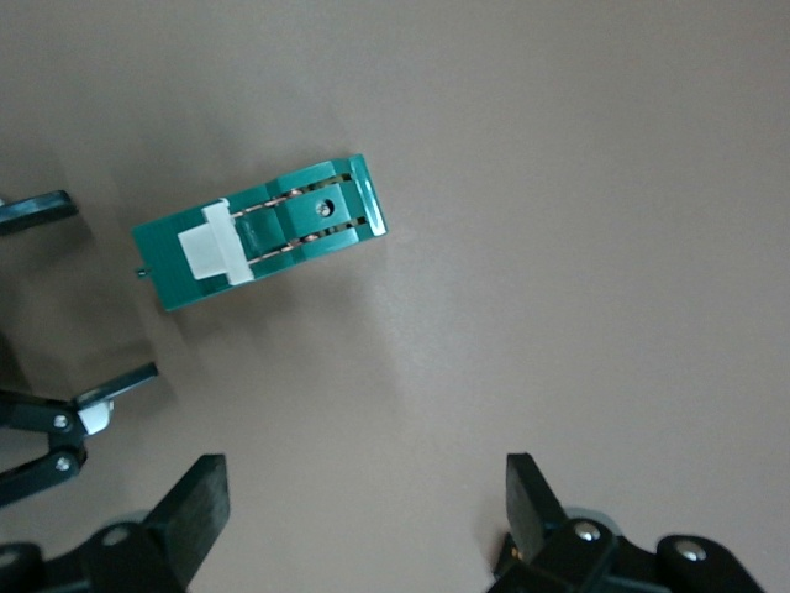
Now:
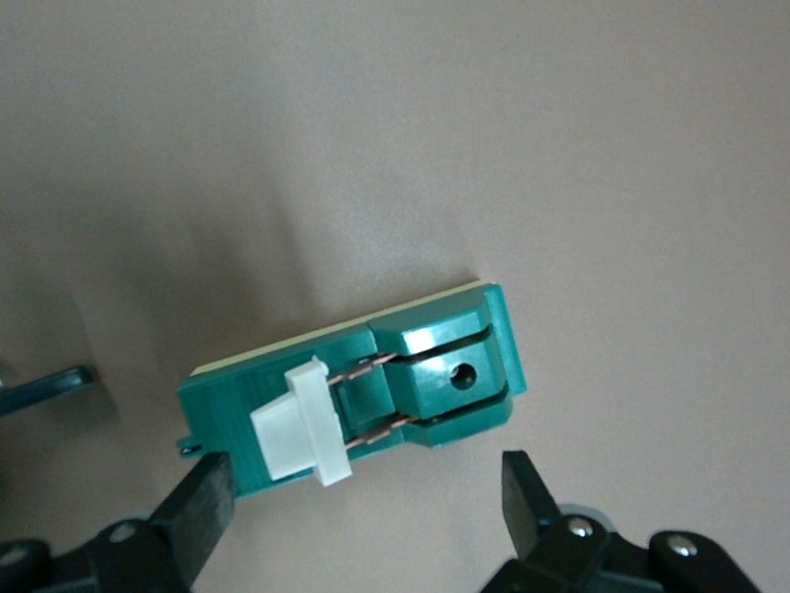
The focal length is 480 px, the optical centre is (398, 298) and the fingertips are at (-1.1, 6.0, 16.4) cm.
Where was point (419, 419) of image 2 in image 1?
[296, 239]
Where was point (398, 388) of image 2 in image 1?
[283, 221]
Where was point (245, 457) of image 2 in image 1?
[181, 275]
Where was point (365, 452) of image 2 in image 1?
[267, 272]
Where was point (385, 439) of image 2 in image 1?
[277, 258]
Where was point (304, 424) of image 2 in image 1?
[215, 241]
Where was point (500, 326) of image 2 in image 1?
[364, 185]
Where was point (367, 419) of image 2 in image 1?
[265, 246]
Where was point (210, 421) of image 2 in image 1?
[156, 251]
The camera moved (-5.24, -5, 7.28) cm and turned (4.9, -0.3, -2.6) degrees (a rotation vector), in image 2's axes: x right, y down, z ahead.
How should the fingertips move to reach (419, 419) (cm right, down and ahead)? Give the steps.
Match in image 1: (296, 239)
Lens distortion: small
With the camera's turn undone = (296, 239) rotated by (-4.9, 0.3, 2.6) degrees = (301, 276)
Parallax in y = 276 − 419 = -143 px
Pixels from centre = 276 − 298 = -22 px
Depth = (focal length × move down − pixels from centre × move ahead) / parallax = (480 × (-5) − (-22) × 7.28) / (-143) = (-2400 − (-160.16)) / (-143) = -2239.84 / (-143) = 15.7 cm
Right of the camera = (x − centre x) × depth / focal length = (419 − 398) × 15.7 / 480 = 0.7 cm
Down from the camera = (y − centre y) × depth / focal length = (419 − 298) × 15.7 / 480 = 4.0 cm
From the fingertips = (right, down, depth) − fingertips = (0.7, 4.0, 15.7) − (-1.1, 6.0, 16.4) = (1.8, -2.0, -0.7) cm
Between the fingers? no
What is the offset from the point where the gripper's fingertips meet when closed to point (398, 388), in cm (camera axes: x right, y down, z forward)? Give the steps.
Match in image 1: (283, 221)
Lens distortion: small
With the camera's turn undone = (283, 221) rotated by (-4.9, 0.3, 2.6) degrees = (289, 258)
Parallax in y = 258 − 388 = -130 px
Pixels from centre = 258 − 298 = -40 px
Depth = (focal length × move down − pixels from centre × move ahead) / parallax = (480 × (-5) − (-40) × 7.28) / (-130) = (-2400 − (-291.2)) / (-130) = -2108.8 / (-130) = 16.2 cm
Right of the camera = (x − centre x) × depth / focal length = (398 − 398) × 16.2 / 480 = 0.0 cm
Down from the camera = (y − centre y) × depth / focal length = (388 − 298) × 16.2 / 480 = 3.0 cm
From the fingertips = (right, down, depth) − fingertips = (0.0, 3.0, 16.2) − (-1.1, 6.0, 16.4) = (1.1, -3.0, -0.2) cm
Between the fingers? no
